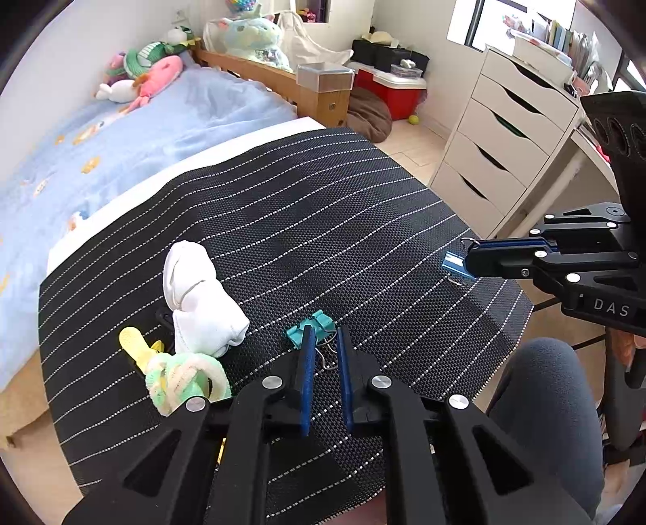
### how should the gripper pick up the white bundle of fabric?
close gently around its thicker middle and lift it straight up, since it's soft and will squash.

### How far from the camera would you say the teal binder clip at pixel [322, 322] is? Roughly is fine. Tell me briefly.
14cm, roughly.

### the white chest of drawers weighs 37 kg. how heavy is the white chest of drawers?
37 kg

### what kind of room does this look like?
it looks like a bedroom, with a bed, soft toys and a white chest of drawers.

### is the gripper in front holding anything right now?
no, its jaws look empty

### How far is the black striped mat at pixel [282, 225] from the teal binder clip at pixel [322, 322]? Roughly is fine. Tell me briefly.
approx 8cm

